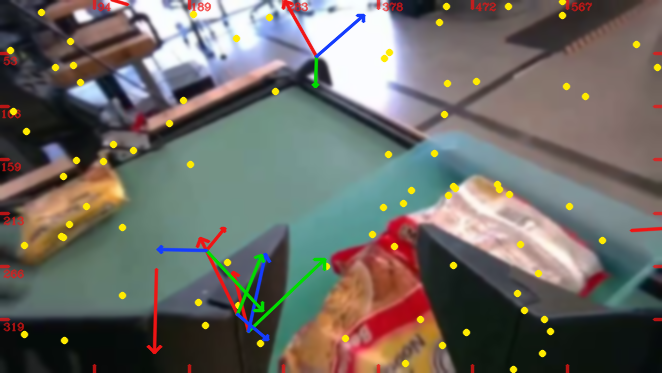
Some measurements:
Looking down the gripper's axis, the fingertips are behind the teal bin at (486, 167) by 8.7 inches.
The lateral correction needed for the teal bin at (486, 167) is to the right.
